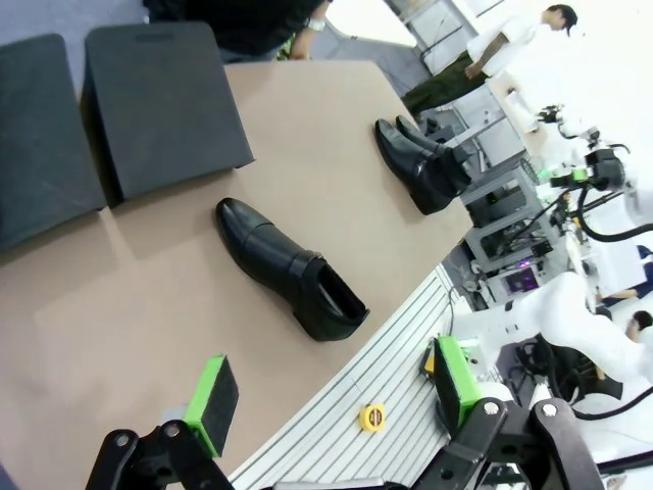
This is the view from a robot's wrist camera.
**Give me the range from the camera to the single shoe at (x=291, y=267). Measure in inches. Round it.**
The camera is 20 inches from the single shoe at (x=291, y=267).

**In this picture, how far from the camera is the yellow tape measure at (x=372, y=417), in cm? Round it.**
I'd say 74 centimetres.

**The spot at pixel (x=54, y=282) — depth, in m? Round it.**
About 0.36 metres.

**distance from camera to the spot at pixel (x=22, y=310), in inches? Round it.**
That's 13 inches.

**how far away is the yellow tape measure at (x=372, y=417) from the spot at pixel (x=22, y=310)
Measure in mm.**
That's roughly 675 millimetres.

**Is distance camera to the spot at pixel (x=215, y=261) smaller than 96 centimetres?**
Yes

